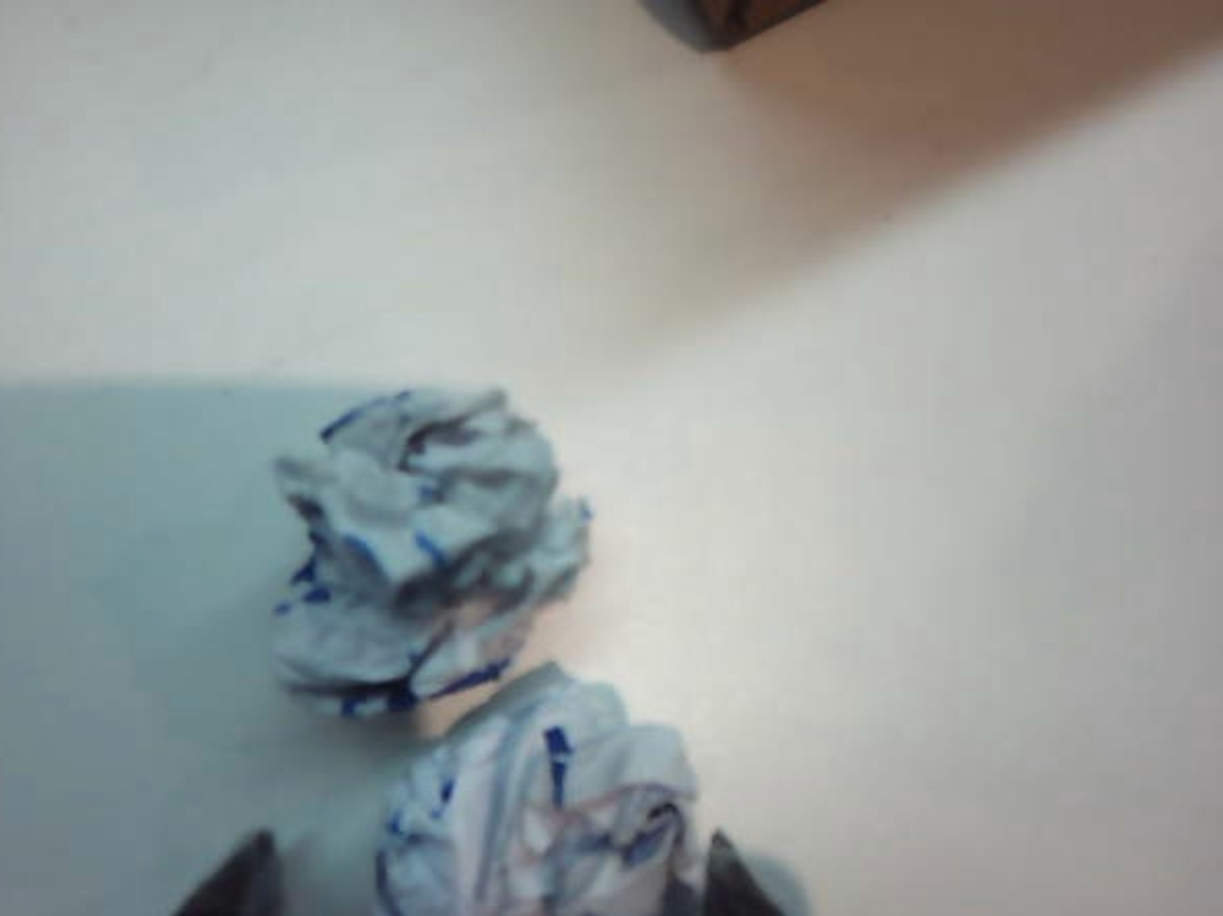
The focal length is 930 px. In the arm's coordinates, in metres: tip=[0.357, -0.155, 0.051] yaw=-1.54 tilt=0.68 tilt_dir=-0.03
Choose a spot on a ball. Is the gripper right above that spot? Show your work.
Ball: at (542, 857)
Where the gripper would land: (490, 870)
Error right in the image ≈ 0.005 m
Error up in the image ≈ 0.002 m
Image right, in the arm's axes = (cos(yaw), sin(yaw)) = (cos(-1.54), sin(-1.54)) = (0.031, -1.000)
Image up, in the arm's axes = (-sin(yaw), cos(yaw)) = (1.000, 0.031)
Move = error right × image right + error up × image up = 0.005 × (0.031, -1.000) + 0.002 × (1.000, 0.031) = (0.002, -0.005) m
Goal = tip + move = (0.357, -0.155) + (0.002, -0.005) = (0.359, -0.160) m
Distance to move = √(0.002² + (-0.005)²) = 0.005 m
Lined up (within 0.02 m)? 0.005 < 0.02, so yes
